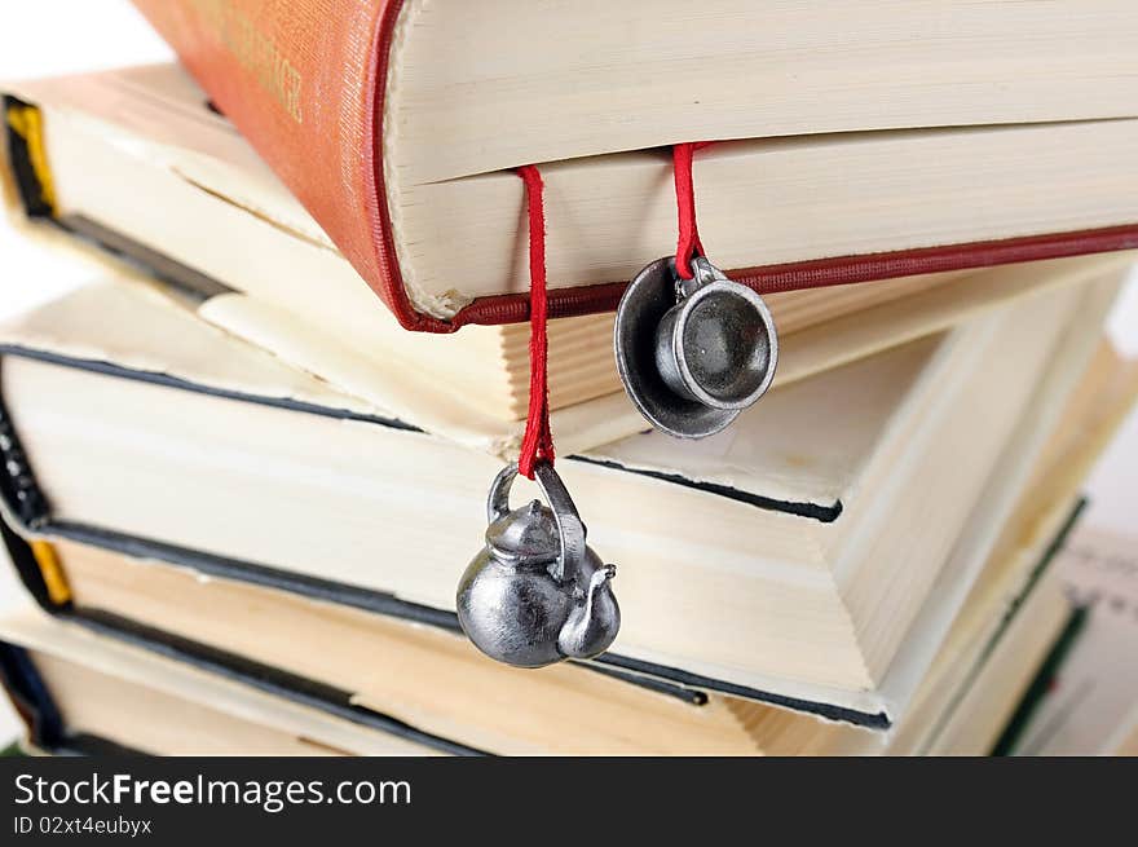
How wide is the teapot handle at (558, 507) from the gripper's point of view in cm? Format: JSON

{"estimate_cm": 1.2}

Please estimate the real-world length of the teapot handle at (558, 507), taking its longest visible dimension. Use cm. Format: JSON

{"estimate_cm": 1.7}

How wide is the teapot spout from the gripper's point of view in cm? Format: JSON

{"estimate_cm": 0.7}

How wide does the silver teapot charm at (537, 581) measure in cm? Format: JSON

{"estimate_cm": 2.2}

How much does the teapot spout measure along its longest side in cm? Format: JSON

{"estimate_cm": 1.4}

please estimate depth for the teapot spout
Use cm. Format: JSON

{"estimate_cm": 26.1}

